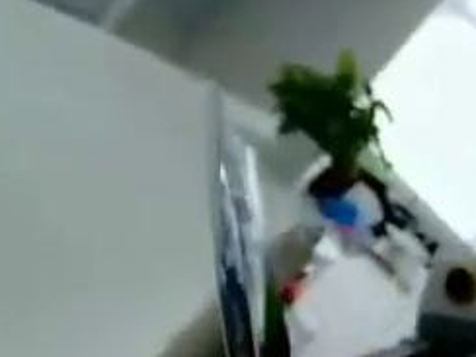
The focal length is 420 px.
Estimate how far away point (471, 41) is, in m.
2.055
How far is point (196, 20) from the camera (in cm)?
293.0
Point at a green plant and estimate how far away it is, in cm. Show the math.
Pixel: (334, 108)
Edges: (282, 70), (378, 134)
Size in the image = sqrt((378 - 282)**2 + (134 - 70)**2) = 115 px
Real size ~ 32.3 cm
Depth = focal length * real size / size in the image = 420 * 32.3 / 115 = 118.0 cm
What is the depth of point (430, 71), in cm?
218.5
